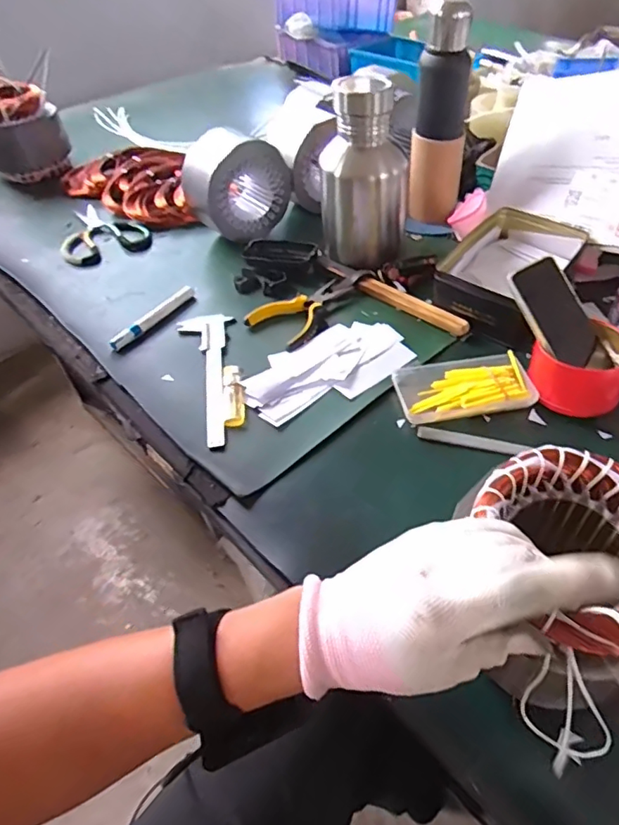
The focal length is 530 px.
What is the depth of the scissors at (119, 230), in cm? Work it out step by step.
Edge pixels: (62, 242), (152, 242)
Physical size across the view ≈ 14.7 cm
Size in pixels = 152 - 62 = 90 px
Depth = focal length × physical size / size in pixels = 530 × 14.7 / 90 = 86.6 cm
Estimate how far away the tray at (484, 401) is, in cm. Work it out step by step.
Edge pixels: (398, 399), (529, 377)
Physical size across the view ≈ 15.2 cm
Size in pixels = √((529 - 398)² + (399 - 377)²) = 133 px
Depth = focal length × physical size / size in pixels = 530 × 15.2 / 133 = 60.6 cm
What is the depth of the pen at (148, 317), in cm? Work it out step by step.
Edge pixels: (111, 349), (194, 290)
Physical size across the view ≈ 13.4 cm
Size in pixels = √((194 - 111)² + (349 - 290)²) = 102 px
Depth = focal length × physical size / size in pixels = 530 × 13.4 / 102 = 69.6 cm
